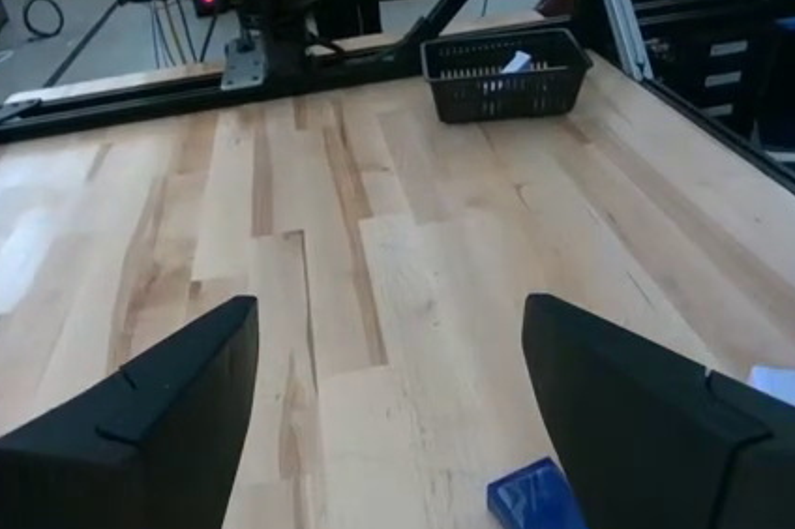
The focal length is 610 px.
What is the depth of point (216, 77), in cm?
75.6
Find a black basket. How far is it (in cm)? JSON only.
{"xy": [480, 92], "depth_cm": 58.1}
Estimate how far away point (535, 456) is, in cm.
29.7
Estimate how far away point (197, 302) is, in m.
0.43
